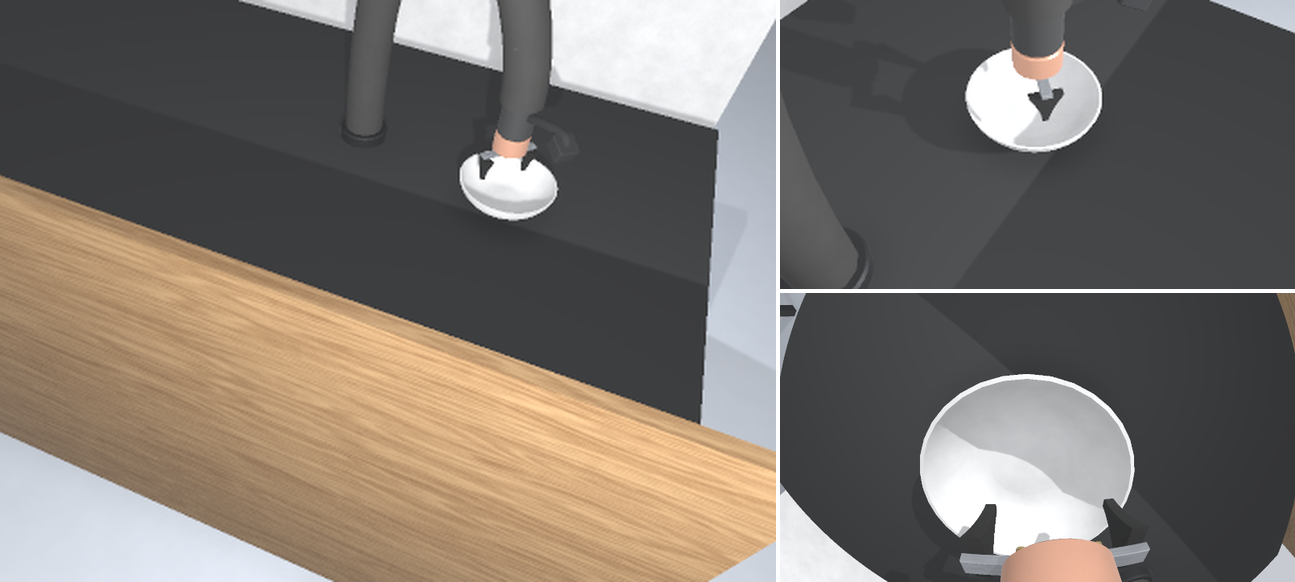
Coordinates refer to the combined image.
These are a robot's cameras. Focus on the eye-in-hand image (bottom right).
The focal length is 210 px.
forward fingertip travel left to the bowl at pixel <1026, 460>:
5.9 cm
